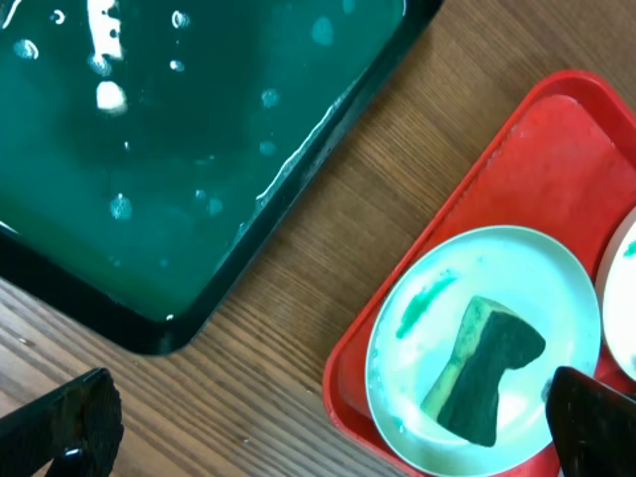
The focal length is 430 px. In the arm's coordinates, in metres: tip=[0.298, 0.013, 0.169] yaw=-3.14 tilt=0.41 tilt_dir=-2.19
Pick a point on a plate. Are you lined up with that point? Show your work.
Plate: pixel (506, 264)
Going straight down, the gripper lands at: (262, 256)
Gap right in the image ≈ 0.175 m
Gap up in the image ≈ -0.009 m
Image right, in the arm's axes = (cos(yaw), sin(yaw)) = (cos(-3.14), sin(-3.14)) = (-1.000, -0.002)
Image up, in the arm's axes = (-sin(yaw), cos(yaw)) = (0.002, -1.000)
Move = gap right × image right + gap up × image up = 0.175 × (-1.000, -0.002) + (-0.009) × (0.002, -1.000) = (-0.175, 0.009) m
Goal = tip + move = (0.298, 0.013) + (-0.175, 0.009) = (0.123, 0.022) m
Distance to move = √((-0.175)² + 0.009²) = 0.175 m
Lined up (within 0.02 m)? 0.175 ≥ 0.02, so no
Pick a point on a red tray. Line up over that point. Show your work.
Red tray: pixel (570, 164)
Going straight down, the gripper lands at: (262, 256)
Gap right in the image ≈ 0.223 m
Gap up in the image ≈ 0.064 m
Image right, in the arm's axes = (cos(yaw), sin(yaw)) = (cos(-3.14), sin(-3.14)) = (-1.000, -0.002)
Image up, in the arm's axes = (-sin(yaw), cos(yaw)) = (0.002, -1.000)
Move = gap right × image right + gap up × image up = 0.223 × (-1.000, -0.002) + 0.064 × (0.002, -1.000) = (-0.223, -0.064) m
Goal = tip + move = (0.298, 0.013) + (-0.223, -0.064) = (0.075, -0.051) m
Distance to move = √((-0.223)² + (-0.064)²) = 0.232 m
Lined up before the move (within 0.02 m)? 0.232 ≥ 0.02, so no
